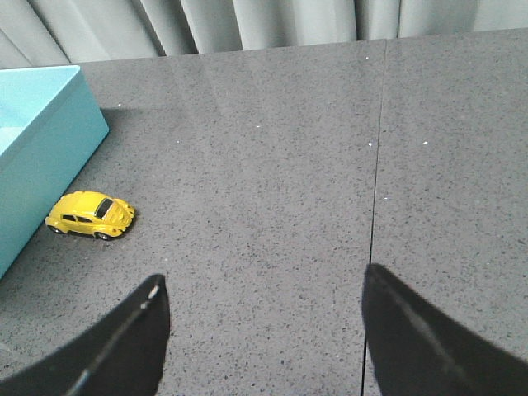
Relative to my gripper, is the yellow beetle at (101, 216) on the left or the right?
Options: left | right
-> left
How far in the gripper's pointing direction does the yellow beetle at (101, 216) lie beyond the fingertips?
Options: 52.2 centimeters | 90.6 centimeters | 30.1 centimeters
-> 30.1 centimeters
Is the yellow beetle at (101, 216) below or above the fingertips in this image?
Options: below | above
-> above
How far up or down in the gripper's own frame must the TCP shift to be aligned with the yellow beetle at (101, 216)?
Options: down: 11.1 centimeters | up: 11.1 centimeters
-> down: 11.1 centimeters
